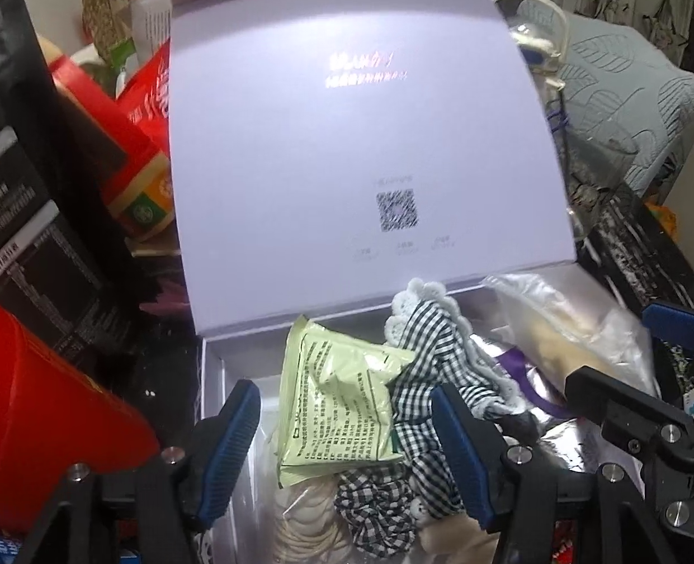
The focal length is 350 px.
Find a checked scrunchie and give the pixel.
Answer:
(378,512)

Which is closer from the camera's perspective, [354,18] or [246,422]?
[246,422]

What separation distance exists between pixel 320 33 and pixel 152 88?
7.24 inches

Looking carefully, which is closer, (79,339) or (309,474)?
(309,474)

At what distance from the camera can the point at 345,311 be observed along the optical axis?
16.6 centimetres

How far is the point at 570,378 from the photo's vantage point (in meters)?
0.099

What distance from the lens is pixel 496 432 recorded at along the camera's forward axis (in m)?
0.085

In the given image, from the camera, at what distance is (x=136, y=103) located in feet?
0.795

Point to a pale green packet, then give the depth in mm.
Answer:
(339,412), 131 mm

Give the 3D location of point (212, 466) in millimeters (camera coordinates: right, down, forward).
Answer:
(-33, 45, 71)

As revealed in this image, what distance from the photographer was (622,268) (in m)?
0.246

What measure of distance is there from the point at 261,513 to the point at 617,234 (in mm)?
391

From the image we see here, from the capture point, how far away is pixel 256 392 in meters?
0.113

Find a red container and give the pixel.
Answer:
(9, 412)

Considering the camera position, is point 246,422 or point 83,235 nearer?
point 246,422

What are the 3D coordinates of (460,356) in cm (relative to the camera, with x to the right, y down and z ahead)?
(5.1, 3.3, 14.5)

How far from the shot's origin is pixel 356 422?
12.7 centimetres

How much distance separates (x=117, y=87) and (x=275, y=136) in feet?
0.884

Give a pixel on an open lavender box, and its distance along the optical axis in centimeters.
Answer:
(213, 384), 15.8 centimeters

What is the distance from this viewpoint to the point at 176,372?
0.692 ft

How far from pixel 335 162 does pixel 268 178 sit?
1.34 inches
